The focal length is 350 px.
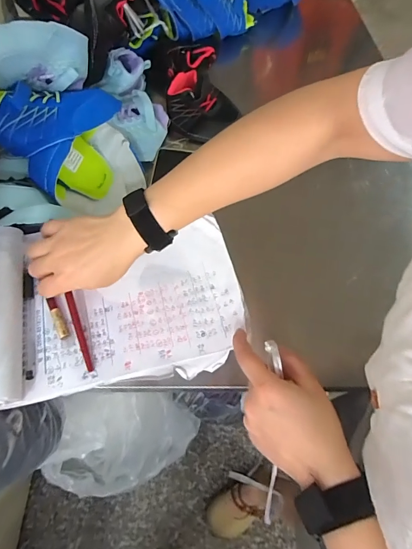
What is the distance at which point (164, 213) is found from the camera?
1.042ft

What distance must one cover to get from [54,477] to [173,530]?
54.6cm

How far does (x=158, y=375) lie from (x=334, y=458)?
6.57 inches

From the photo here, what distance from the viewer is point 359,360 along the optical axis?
576 mm

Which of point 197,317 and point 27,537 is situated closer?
point 197,317

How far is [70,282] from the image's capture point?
0.342 m

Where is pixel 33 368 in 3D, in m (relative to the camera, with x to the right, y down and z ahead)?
(-0.177, 0.090, 0.367)

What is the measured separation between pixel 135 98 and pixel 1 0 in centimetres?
28.1

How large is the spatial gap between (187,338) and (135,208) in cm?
15.9

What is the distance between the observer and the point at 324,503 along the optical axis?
0.982 feet

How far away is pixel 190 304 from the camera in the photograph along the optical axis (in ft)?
1.367

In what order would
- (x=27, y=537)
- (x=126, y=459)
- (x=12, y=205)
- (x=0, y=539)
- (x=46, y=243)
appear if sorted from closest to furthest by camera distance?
(x=46, y=243) < (x=12, y=205) < (x=126, y=459) < (x=0, y=539) < (x=27, y=537)

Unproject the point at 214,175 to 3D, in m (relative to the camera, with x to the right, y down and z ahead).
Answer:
(0.006, -0.091, 0.305)

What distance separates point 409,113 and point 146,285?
0.302 m

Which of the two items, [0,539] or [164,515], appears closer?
[0,539]

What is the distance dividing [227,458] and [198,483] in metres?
0.105

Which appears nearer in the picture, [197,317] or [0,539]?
[197,317]

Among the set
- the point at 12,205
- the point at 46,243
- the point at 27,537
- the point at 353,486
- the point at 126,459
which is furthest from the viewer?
the point at 27,537

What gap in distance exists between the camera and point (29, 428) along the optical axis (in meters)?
0.415

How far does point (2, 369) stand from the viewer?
0.345 metres

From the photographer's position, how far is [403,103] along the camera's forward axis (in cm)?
23.6

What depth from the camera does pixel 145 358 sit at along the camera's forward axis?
0.386 metres

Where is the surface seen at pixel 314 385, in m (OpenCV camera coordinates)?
(0.092, 0.091, 0.346)
